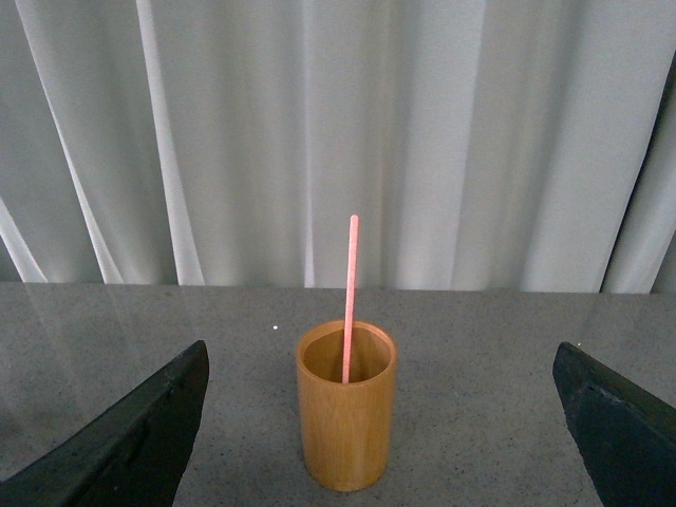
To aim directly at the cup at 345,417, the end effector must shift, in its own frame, down.
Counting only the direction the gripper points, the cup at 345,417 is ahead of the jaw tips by 14 cm.
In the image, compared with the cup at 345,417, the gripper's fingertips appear higher.
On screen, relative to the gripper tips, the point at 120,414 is lower.
